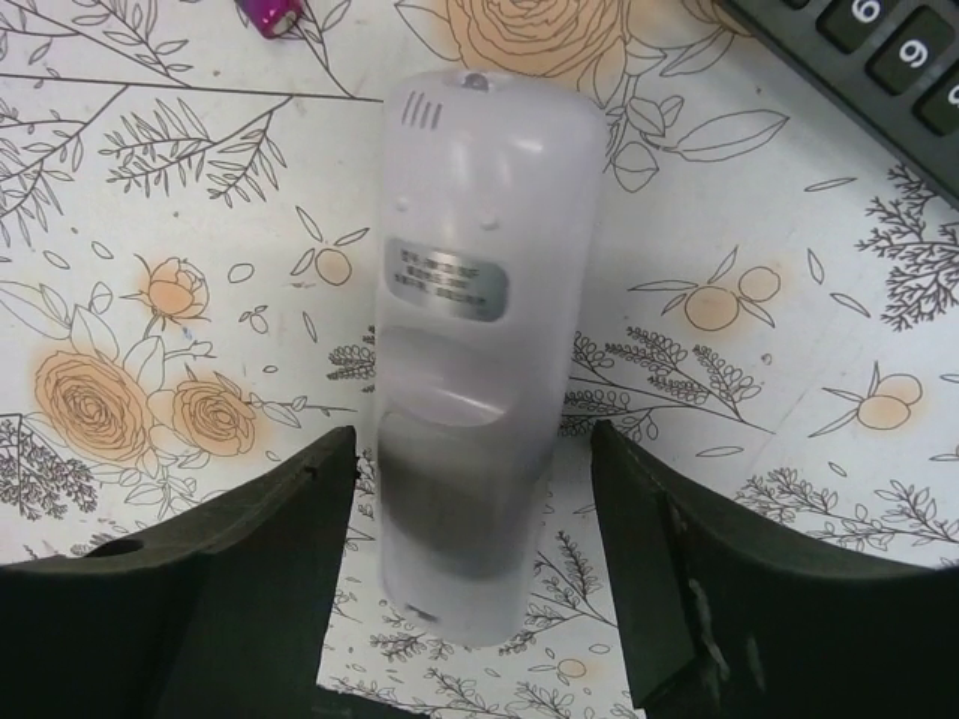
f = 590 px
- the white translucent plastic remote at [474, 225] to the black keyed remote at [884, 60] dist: 2.7 inches
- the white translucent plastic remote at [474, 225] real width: 1.6 inches
